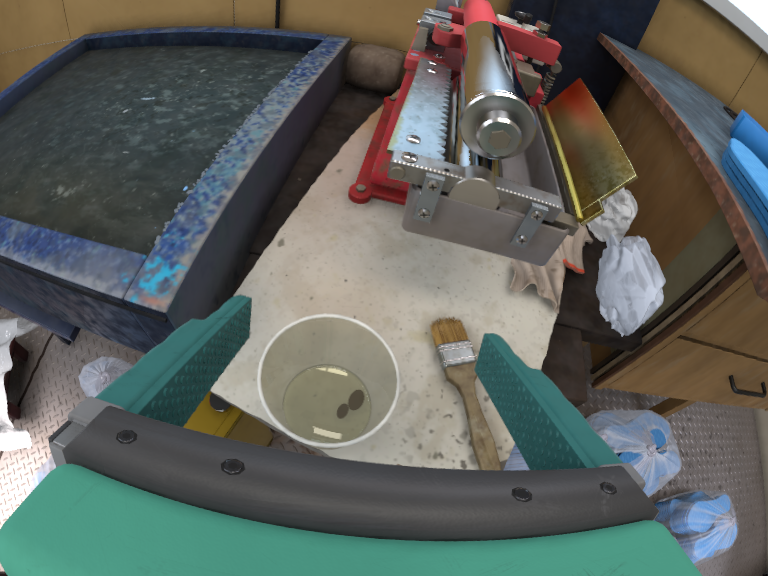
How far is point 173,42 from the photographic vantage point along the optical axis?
67.4cm

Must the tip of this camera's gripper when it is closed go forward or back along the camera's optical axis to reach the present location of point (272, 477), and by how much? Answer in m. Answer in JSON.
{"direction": "back", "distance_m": 0.143}

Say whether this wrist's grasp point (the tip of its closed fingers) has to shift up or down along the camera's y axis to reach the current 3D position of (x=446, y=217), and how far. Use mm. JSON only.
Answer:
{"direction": "up", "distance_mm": 73}

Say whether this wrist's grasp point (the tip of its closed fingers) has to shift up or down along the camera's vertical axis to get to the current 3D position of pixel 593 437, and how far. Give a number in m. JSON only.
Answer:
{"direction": "down", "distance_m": 0.025}

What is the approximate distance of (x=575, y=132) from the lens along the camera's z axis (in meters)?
0.28

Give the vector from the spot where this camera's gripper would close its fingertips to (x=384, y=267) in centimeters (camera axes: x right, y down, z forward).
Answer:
(1.0, -5.0, 24.3)

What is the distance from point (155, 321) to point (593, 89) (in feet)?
2.84

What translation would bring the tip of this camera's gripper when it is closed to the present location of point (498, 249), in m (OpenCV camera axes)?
(0.092, -0.054, 0.058)

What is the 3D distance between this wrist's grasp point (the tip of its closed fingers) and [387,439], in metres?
0.17

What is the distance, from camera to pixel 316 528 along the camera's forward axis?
55 mm

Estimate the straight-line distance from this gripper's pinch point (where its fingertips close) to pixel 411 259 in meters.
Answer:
0.27

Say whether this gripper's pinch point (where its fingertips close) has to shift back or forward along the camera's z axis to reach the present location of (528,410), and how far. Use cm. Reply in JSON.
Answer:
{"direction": "back", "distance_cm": 6.6}

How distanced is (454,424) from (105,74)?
936 mm

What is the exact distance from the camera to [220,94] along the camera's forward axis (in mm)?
556

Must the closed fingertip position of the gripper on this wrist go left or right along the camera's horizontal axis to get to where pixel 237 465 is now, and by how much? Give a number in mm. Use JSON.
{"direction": "left", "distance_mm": 18}

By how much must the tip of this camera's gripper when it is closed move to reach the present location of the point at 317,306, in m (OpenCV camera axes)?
(-0.062, -0.006, 0.199)

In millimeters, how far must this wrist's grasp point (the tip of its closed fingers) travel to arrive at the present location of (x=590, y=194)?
185

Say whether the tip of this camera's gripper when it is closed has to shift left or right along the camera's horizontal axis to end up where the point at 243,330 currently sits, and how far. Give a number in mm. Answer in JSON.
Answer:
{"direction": "left", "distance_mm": 64}

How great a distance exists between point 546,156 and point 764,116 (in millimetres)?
935

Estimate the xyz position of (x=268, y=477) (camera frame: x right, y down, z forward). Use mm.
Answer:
(-22, 35, 63)
